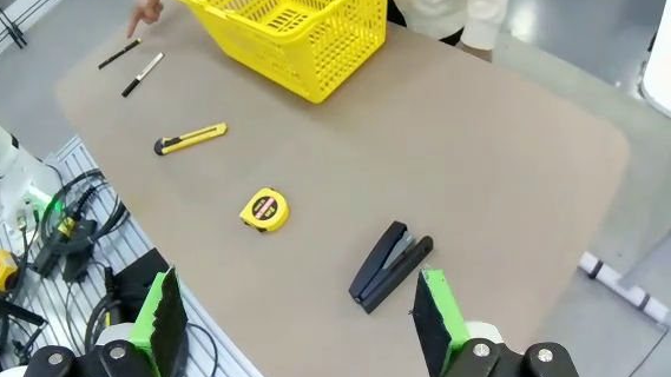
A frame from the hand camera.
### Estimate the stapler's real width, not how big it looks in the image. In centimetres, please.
To grasp the stapler, the gripper must open about 5.2 cm.

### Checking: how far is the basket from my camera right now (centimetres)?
The basket lies at roughly 89.9 cm from the camera.

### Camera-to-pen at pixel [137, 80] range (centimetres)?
Along the camera's viewing axis, the pen at pixel [137, 80] is 91.8 cm out.

